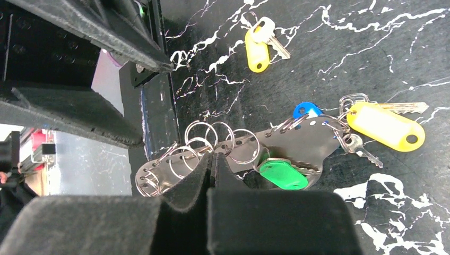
Could you tell me the width of the yellow-tagged key located at (386, 127)?
(1) 41 mm
(2) 11 mm
(3) 6 mm
(4) 21 mm
(4) 21 mm
Which is further off, the yellow-tagged key located at (386, 127) or the blue-tagged key located at (306, 107)?
(1) the blue-tagged key
(2) the yellow-tagged key
(1) the blue-tagged key
